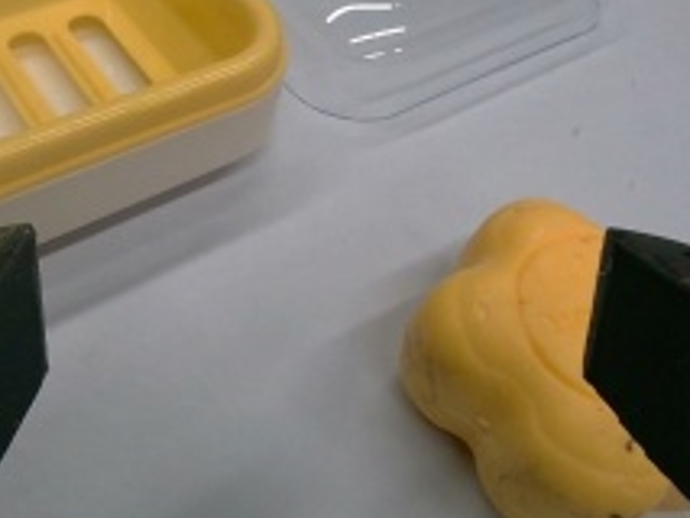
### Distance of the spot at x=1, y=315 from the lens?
Around 7.5 cm

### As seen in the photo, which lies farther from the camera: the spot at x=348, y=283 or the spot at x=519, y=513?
The spot at x=348, y=283

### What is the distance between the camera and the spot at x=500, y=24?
Around 24.2 cm

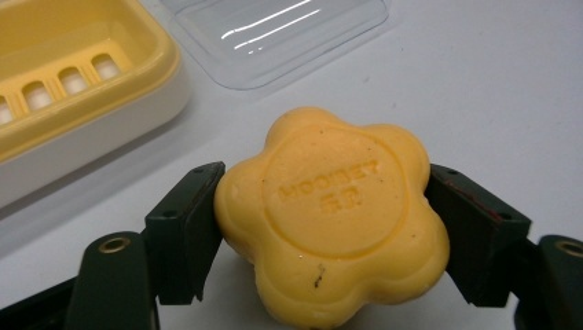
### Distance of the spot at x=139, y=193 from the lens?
Around 12.9 cm

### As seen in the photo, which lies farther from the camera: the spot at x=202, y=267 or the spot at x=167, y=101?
The spot at x=167, y=101

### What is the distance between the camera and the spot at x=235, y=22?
Around 19.2 cm

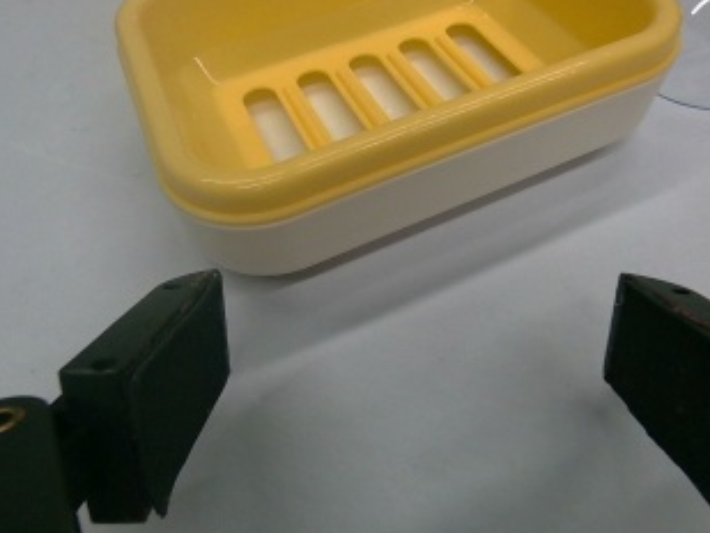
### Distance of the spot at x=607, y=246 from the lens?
Around 12.3 cm

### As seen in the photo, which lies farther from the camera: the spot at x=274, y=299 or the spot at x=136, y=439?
The spot at x=274, y=299

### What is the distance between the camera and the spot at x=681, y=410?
Around 7.3 cm

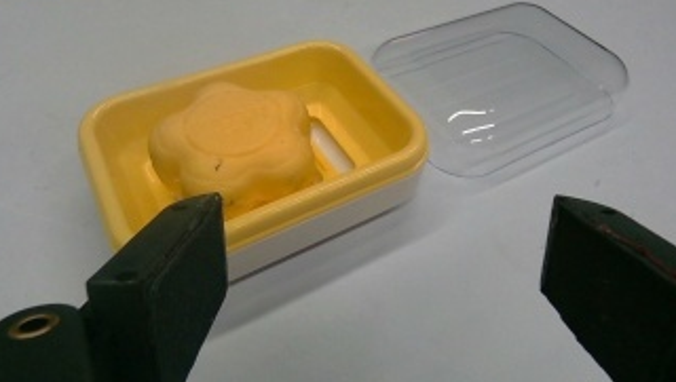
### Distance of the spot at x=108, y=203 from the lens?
Around 16.1 cm

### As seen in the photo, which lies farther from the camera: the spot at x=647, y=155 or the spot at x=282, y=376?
The spot at x=647, y=155

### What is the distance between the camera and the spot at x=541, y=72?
Around 28.3 cm

